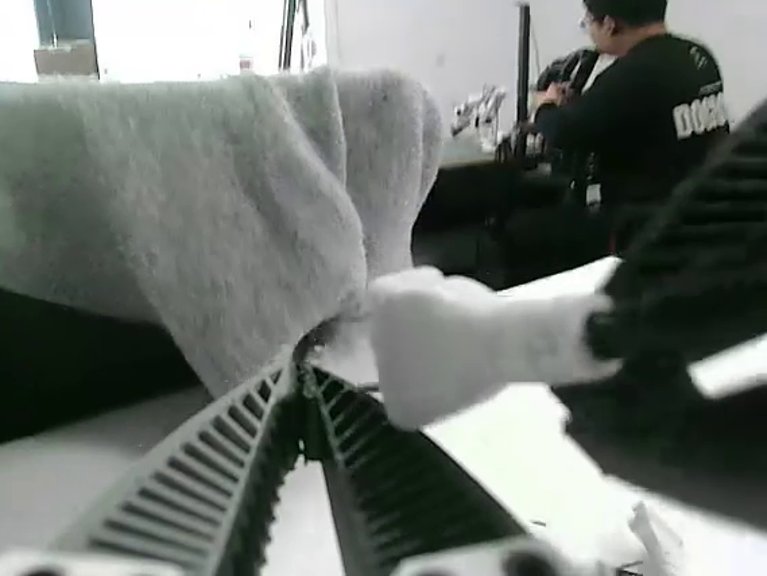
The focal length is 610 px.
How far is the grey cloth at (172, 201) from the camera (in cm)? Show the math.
Actual span ~ 15.6 cm
Edges: (169, 83), (177, 346)
Apparent span = sqrt((177 - 169)**2 + (346 - 83)**2) = 263 px
Distance = focal length * actual span / apparent span = 610 * 15.6 / 263 = 36.2 cm
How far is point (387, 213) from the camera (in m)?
0.435
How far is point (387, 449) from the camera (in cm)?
10.1
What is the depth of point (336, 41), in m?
2.762
